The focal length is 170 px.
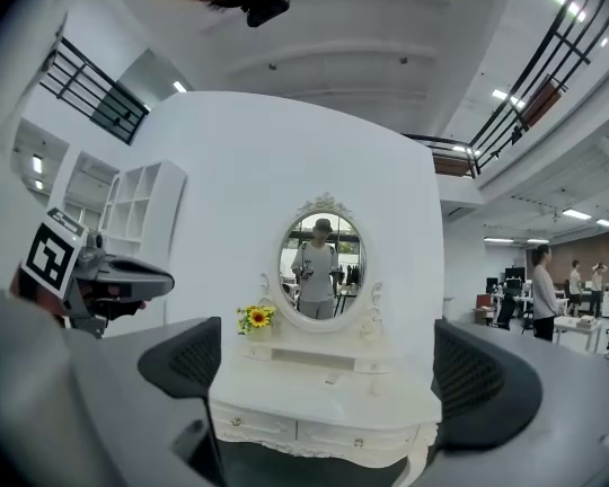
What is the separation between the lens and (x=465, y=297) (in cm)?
257.3

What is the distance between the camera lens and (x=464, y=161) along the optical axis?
7.073ft

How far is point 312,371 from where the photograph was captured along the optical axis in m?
0.647

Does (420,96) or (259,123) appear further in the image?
(420,96)

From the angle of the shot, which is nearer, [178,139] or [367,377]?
[367,377]

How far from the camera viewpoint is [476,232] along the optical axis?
2.687 metres

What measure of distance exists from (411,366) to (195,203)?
173.4cm

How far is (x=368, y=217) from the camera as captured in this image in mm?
848

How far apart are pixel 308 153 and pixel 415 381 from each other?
4.875ft

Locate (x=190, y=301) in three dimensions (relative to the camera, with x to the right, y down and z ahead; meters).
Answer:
(-0.787, 0.396, 1.038)

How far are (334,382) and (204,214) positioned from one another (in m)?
1.227

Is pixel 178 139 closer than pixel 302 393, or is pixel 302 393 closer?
pixel 302 393

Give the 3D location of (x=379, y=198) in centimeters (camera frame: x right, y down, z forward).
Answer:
(40.8, -24.5, 85.3)

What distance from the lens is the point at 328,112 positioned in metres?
1.049

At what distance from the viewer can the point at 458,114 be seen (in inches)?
93.31

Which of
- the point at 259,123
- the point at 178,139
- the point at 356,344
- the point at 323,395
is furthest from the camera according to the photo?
the point at 178,139

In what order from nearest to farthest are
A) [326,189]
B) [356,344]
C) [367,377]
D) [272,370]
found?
[367,377]
[272,370]
[356,344]
[326,189]

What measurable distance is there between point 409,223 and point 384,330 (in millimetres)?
580

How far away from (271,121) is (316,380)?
5.332ft

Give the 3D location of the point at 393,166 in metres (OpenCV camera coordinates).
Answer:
(0.520, -0.463, 0.871)

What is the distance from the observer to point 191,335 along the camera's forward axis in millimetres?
59

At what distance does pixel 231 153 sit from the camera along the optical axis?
115.1cm

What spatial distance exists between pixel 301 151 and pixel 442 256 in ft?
3.454
